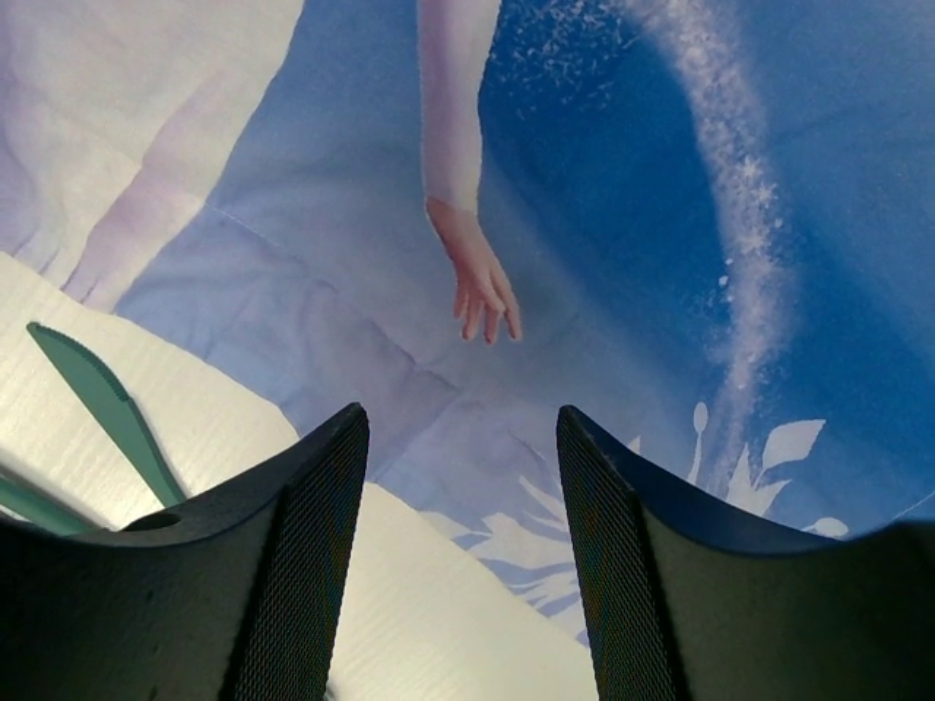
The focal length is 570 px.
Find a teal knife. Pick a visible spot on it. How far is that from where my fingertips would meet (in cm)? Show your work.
Where the fingertips would meet: pixel (459, 419), depth ~ 14.9 cm
Teal knife: pixel (92, 380), depth ~ 19.2 cm
Ahead = object depth - fingertip depth = 19.2 - 14.9 = 4.3 cm
Right of the fingertips ~ -12.5 cm
Down from the fingertips ~ -0.8 cm
Straight-line distance = sqrt(ahead**2 + right**2 + down**2) = sqrt(4.3**2 + (-12.5)**2 + (-0.8)**2) = 13.2 cm
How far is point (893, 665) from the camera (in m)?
0.038
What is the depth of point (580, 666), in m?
0.241
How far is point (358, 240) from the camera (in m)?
0.170
